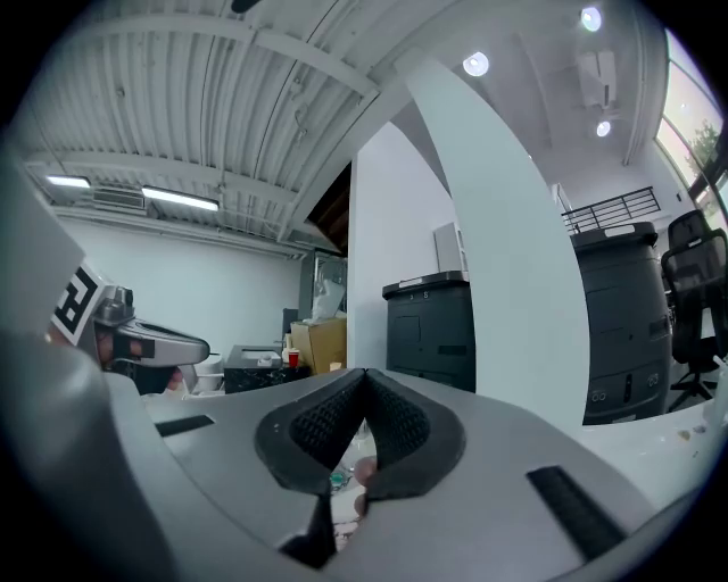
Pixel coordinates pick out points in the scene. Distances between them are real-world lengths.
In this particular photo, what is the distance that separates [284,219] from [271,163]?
0.935 m

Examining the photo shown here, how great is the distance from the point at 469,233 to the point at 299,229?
293.3 centimetres

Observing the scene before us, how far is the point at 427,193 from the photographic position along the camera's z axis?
2135mm

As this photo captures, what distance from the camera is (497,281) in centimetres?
28.9

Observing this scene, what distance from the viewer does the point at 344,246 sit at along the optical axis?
2.921 m

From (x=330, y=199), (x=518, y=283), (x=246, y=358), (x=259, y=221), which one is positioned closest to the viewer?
(x=518, y=283)

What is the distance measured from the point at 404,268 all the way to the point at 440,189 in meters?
2.107

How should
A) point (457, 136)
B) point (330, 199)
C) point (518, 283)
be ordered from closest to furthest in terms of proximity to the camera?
point (518, 283), point (457, 136), point (330, 199)

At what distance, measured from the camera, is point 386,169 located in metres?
1.606

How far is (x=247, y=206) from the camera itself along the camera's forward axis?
2416mm

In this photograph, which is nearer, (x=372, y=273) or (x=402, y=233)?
(x=372, y=273)

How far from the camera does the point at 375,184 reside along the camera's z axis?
1444 millimetres

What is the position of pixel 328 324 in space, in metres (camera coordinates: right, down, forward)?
(-0.245, 0.250, 1.098)

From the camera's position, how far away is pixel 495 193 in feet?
0.973

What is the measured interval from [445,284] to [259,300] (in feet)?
11.734

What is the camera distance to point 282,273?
3.623 meters

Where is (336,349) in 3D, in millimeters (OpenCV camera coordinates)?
(-195, 420, 1093)

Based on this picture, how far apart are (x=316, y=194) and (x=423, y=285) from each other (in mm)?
1923

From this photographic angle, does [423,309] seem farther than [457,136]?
Yes

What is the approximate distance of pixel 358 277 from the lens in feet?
3.721

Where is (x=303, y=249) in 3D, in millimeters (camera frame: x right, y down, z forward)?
(-1313, -779, 3461)

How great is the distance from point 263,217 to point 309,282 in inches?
73.33
